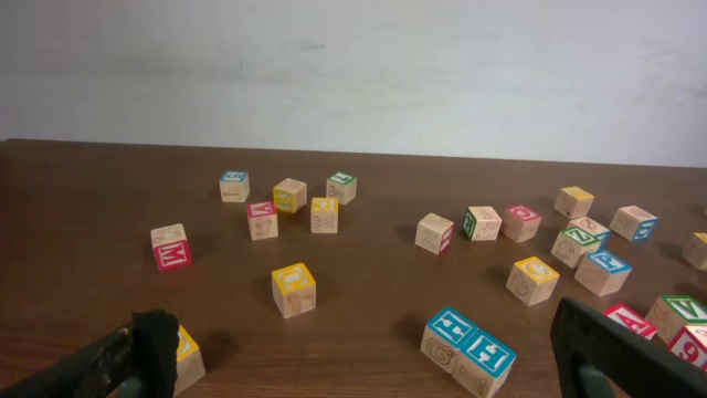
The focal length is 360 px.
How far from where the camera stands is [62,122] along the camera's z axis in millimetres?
601

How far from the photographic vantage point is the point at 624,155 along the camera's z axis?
0.648 m

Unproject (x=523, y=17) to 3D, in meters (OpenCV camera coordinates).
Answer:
(0.253, -0.272, 0.530)

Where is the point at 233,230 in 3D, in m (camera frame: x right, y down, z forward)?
(-0.141, 0.036, 0.422)

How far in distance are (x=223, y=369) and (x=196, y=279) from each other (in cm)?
11.0

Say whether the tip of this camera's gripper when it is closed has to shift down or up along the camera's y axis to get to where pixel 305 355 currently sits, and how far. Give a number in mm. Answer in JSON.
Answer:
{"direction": "down", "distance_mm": 90}

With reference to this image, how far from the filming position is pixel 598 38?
1.793 ft

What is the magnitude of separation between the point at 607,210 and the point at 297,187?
43.7cm

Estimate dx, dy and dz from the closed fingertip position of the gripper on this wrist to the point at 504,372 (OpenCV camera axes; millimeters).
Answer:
(105, 86, 152)

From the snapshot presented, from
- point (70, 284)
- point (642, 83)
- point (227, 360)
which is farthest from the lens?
point (642, 83)

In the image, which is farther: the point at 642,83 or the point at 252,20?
the point at 642,83

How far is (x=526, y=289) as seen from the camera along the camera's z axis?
0.339 m

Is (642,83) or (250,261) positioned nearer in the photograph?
(250,261)

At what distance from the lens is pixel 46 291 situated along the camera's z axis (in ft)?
1.067

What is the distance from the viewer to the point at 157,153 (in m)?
0.592

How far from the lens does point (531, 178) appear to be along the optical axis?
0.584 m

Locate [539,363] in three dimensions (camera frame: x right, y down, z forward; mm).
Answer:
(151, 132, 288)

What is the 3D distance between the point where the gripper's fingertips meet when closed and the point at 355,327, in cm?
22.7

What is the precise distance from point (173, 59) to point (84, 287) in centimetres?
37.3

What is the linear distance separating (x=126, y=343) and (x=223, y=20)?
55.6 centimetres

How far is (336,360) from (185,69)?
501mm

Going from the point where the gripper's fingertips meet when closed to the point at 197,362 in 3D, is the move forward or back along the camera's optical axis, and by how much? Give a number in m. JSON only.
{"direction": "forward", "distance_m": 0.159}

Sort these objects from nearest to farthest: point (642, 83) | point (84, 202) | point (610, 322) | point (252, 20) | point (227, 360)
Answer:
point (610, 322)
point (227, 360)
point (84, 202)
point (252, 20)
point (642, 83)

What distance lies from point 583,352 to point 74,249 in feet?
1.503

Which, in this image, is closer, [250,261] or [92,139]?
[250,261]

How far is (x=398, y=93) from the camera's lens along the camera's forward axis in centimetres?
58.4

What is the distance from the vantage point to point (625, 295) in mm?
361
